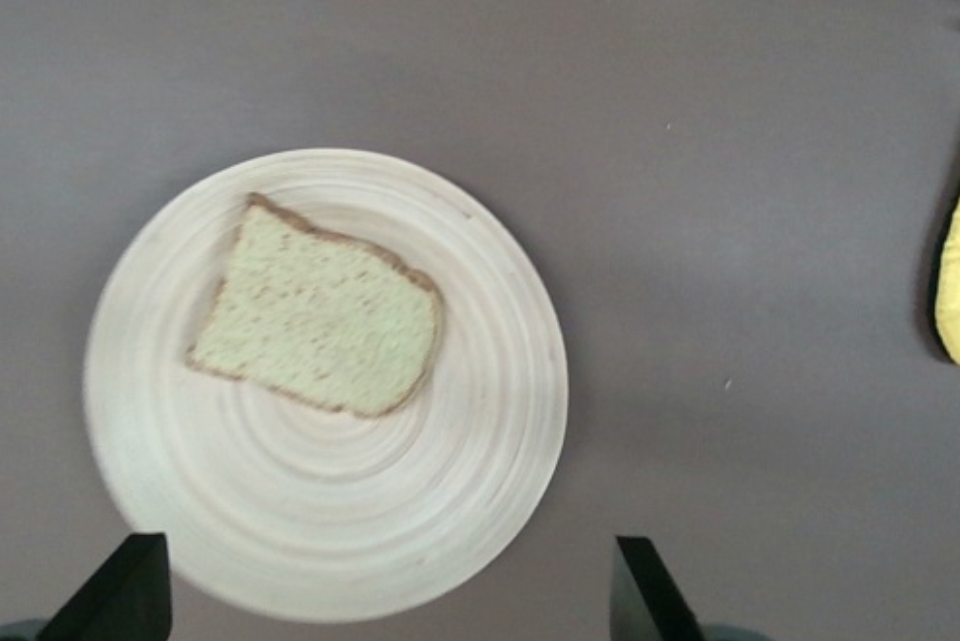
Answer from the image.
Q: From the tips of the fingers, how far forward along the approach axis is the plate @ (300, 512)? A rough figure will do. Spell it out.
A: thirty-three centimetres
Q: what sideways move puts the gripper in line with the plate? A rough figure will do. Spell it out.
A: eight centimetres to the left
